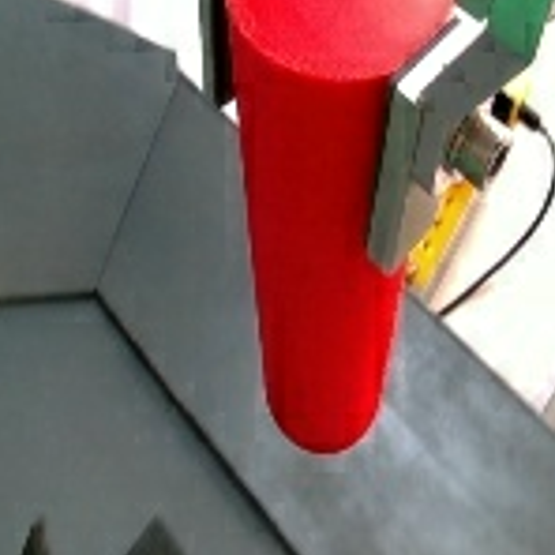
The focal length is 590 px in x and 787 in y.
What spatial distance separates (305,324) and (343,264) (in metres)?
0.02

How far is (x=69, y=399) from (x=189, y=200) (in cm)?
20.3

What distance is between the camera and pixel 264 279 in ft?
0.54

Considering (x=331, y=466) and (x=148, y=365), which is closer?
(x=331, y=466)

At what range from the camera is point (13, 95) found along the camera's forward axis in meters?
0.48

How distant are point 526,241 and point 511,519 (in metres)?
0.21

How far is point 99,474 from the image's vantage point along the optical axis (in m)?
0.40

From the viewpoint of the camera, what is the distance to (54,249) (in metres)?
0.51

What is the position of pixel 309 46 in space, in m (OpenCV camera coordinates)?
(0.006, -0.034, 0.116)

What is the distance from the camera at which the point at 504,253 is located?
0.59 m

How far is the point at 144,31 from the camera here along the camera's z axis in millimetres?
826

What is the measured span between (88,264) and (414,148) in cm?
47.0

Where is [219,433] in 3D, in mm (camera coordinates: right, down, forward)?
(-48, 95, 482)

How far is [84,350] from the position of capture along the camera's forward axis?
48.9 centimetres

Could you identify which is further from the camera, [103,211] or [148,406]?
[103,211]

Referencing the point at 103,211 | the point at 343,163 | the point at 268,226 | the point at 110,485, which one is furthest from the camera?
the point at 103,211

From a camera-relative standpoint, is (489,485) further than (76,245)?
No

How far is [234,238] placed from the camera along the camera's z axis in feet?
1.85

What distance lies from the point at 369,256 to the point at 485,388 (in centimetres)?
40.5

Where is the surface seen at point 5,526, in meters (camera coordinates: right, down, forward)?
(-0.156, 0.107, 0.335)

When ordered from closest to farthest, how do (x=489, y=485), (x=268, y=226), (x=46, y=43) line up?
1. (x=268, y=226)
2. (x=489, y=485)
3. (x=46, y=43)

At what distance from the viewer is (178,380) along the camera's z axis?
1.648ft

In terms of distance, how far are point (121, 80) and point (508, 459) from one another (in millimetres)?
441
